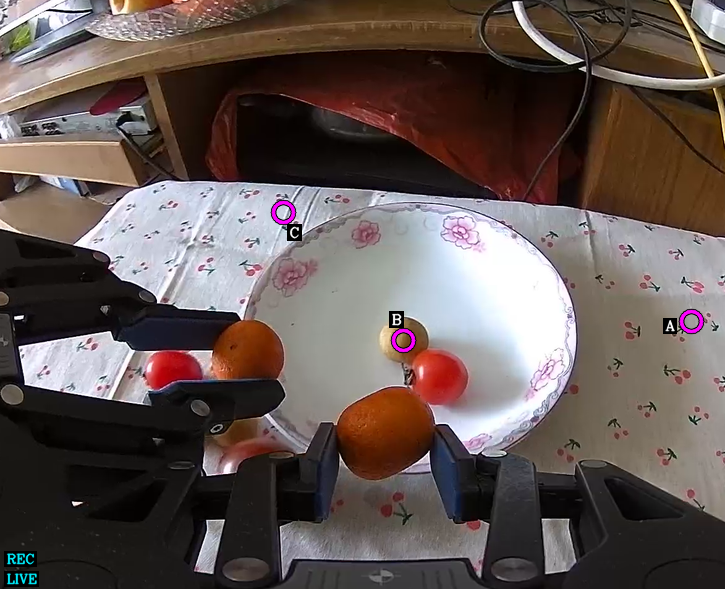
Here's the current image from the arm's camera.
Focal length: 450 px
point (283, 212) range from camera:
13.5 inches
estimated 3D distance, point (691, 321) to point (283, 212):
11.8 inches
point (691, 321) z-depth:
9.4 inches
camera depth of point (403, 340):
9.2 inches
